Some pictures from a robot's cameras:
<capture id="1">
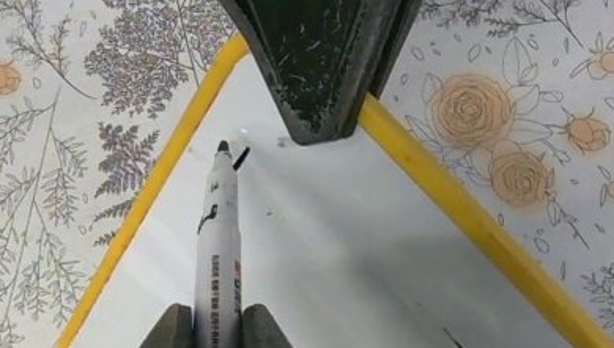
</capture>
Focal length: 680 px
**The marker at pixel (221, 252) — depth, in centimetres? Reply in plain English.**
14.6 cm from the camera.

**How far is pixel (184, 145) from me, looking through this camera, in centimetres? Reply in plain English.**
Looks like 20.1 cm.

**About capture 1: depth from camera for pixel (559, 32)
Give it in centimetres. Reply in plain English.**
About 36.4 cm from the camera.

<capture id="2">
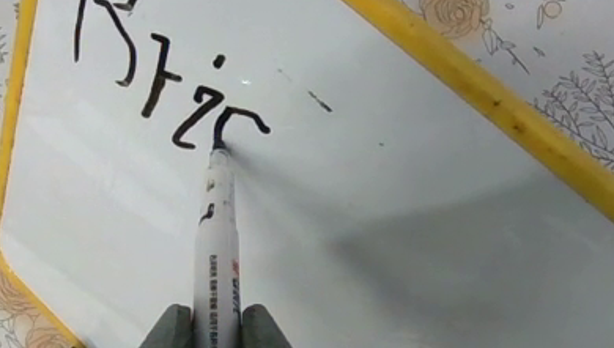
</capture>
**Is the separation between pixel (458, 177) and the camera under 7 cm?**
no

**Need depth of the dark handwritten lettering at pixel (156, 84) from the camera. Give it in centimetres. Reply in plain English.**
Roughly 18.7 cm from the viewpoint.

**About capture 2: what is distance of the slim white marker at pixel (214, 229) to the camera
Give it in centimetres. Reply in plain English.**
About 15.3 cm from the camera.

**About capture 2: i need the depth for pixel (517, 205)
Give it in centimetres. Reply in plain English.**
Estimated at 15.0 cm.

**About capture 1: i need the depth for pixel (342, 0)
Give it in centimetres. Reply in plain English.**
14.6 cm, roughly.

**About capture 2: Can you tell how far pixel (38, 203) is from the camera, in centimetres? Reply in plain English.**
The camera is 24.9 cm from pixel (38, 203).

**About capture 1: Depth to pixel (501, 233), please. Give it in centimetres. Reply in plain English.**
I'd say 15.7 cm.

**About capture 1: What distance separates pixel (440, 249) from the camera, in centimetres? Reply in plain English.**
Roughly 16.5 cm.

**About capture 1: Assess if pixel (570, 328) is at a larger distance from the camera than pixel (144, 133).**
no

